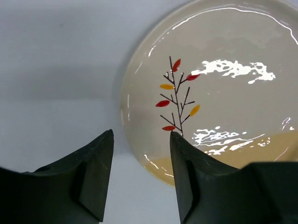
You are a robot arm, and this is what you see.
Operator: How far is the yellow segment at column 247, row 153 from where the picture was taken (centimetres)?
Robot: 20.5 cm
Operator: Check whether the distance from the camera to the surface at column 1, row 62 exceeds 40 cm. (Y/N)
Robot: N
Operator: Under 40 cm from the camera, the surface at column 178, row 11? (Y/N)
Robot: Y
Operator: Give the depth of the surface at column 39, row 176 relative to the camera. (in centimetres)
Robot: 4.7 cm
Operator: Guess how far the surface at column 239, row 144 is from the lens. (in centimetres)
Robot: 20.1 cm
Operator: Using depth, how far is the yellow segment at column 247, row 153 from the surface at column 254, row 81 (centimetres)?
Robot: 8.1 cm
